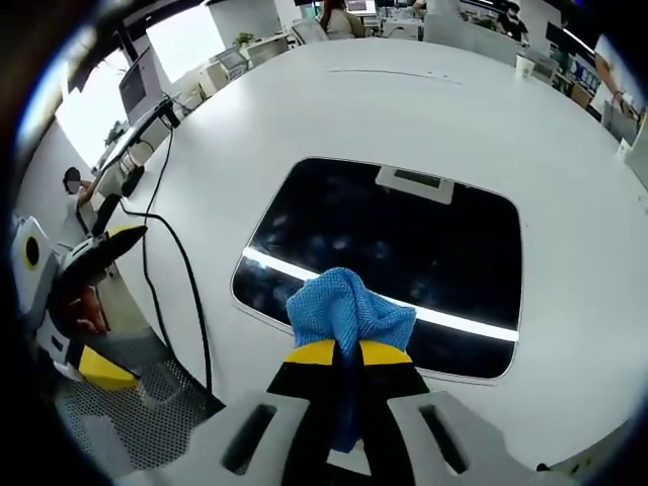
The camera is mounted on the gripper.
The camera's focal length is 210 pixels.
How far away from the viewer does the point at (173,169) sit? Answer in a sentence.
The point at (173,169) sits 309 millimetres from the camera.

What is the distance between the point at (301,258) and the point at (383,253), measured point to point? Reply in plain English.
Straight-line distance, the point at (301,258) to the point at (383,253): 64 millimetres.

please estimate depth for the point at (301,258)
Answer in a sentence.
The depth of the point at (301,258) is 166 millimetres.

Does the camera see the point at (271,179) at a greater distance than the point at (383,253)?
yes

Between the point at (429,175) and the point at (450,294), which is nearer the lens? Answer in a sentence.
In this photo, of the point at (450,294) and the point at (429,175), the one closer to the camera is the point at (450,294).

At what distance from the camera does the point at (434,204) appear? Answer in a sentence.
The point at (434,204) is at a depth of 168 millimetres.

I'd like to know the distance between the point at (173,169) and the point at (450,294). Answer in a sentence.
The point at (450,294) lies at a distance from the point at (173,169) of about 475 millimetres.

